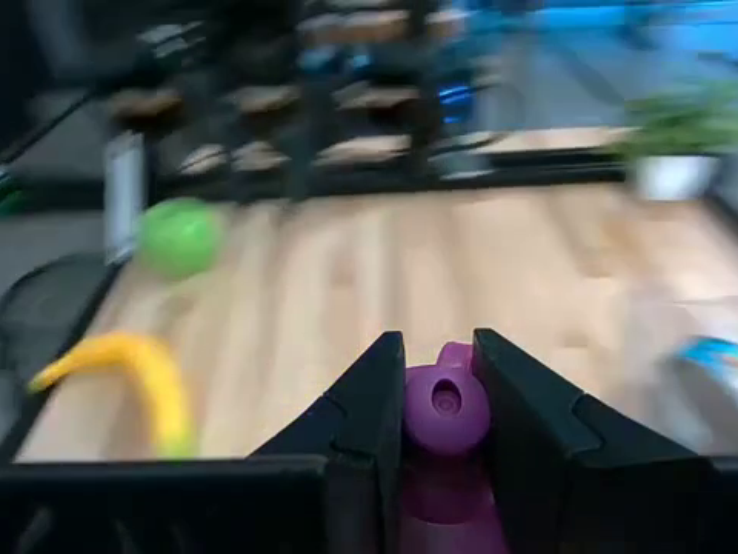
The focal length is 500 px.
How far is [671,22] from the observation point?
406.8 centimetres

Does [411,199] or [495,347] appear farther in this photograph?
[411,199]

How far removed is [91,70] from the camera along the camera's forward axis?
26.2 cm

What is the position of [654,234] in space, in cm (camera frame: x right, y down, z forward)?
(34.3, -5.1, 57.7)

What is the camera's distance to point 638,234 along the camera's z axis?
579 mm

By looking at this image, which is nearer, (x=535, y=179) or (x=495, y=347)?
(x=495, y=347)

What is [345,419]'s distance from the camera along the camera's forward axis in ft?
0.222

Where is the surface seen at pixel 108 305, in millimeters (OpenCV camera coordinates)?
(-273, 30, 541)

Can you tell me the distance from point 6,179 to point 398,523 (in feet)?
2.645

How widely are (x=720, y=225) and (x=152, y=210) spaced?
0.665m

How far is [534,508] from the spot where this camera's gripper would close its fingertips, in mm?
42

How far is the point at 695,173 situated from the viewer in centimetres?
59.5

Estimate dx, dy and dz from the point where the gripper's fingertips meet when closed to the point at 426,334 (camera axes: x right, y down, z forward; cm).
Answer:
(3.9, 3.7, 36.9)

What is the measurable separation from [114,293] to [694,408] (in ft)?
1.822

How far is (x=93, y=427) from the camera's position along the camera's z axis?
42.2 centimetres

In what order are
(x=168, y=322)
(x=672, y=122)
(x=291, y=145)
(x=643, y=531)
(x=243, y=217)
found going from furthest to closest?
(x=243, y=217)
(x=672, y=122)
(x=168, y=322)
(x=291, y=145)
(x=643, y=531)

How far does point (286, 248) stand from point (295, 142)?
33.7 cm

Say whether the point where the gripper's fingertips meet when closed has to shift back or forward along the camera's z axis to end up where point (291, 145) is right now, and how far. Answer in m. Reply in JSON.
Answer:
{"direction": "forward", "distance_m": 0.164}

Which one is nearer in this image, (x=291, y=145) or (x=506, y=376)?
(x=506, y=376)

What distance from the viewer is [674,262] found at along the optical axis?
53.6cm

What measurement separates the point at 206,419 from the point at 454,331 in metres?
0.232

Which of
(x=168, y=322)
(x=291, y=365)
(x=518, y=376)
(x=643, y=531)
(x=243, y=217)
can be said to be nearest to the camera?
(x=643, y=531)

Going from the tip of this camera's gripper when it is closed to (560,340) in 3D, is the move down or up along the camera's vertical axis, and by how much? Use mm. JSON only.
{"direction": "down", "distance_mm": 42}

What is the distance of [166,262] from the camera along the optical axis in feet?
1.796

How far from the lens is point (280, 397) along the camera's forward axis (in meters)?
0.433

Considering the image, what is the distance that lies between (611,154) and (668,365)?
445 millimetres

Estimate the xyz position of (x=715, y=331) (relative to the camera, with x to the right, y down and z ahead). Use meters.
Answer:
(0.330, 0.052, 0.451)
